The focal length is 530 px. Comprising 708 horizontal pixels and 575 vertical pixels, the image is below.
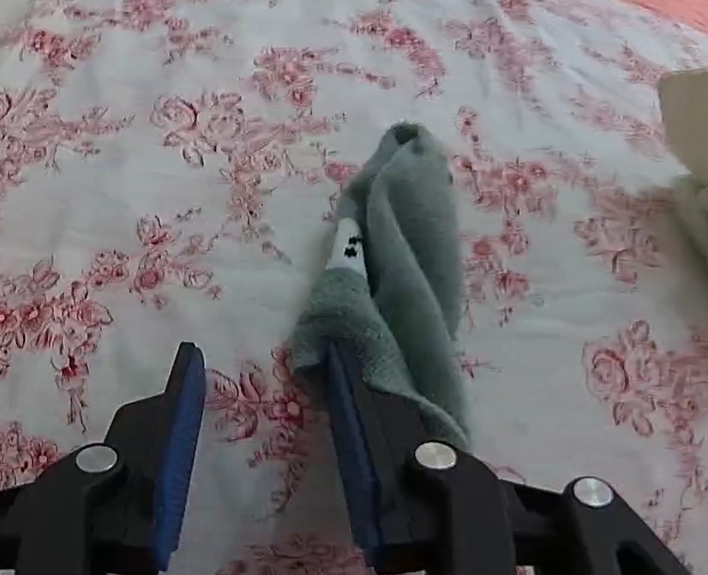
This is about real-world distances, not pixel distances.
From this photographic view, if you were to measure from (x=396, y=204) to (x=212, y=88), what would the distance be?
9.4cm

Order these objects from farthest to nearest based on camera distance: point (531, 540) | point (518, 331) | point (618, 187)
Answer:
point (618, 187) → point (518, 331) → point (531, 540)

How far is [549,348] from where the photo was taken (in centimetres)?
15.2

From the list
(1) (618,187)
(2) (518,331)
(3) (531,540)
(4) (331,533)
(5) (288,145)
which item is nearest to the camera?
(3) (531,540)

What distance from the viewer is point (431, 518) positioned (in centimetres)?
7.2

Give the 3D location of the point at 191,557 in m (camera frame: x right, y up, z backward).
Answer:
(-0.033, -0.062, -0.104)

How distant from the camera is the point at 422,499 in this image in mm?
76

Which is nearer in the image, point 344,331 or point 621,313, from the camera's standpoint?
point 344,331

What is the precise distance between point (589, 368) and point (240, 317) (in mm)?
105

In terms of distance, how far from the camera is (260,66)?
19.9 centimetres

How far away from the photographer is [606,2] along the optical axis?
0.318 meters

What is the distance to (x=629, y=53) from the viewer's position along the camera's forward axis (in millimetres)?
275

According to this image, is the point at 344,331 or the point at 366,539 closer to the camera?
the point at 366,539

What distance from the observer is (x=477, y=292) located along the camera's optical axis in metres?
0.158

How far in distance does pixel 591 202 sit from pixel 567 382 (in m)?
0.079

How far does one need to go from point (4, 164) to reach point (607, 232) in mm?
220

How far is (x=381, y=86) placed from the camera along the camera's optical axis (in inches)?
8.03

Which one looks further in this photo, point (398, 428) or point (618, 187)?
point (618, 187)

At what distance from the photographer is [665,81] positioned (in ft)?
0.602

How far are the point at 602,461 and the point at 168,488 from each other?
0.118m

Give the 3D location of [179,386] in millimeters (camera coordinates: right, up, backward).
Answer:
(-33, -20, -97)

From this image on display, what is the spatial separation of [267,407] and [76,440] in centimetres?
4.8

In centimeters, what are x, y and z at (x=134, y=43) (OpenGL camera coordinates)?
(-9.3, 10.6, -19.7)
